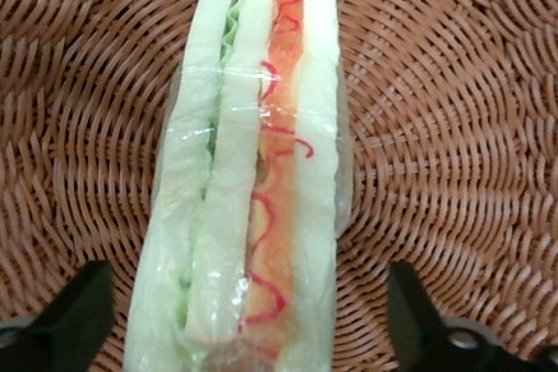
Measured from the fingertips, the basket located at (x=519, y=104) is 14.0 cm away.
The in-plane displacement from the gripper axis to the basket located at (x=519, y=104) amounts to 11.5 cm to the right and 4.6 cm up.
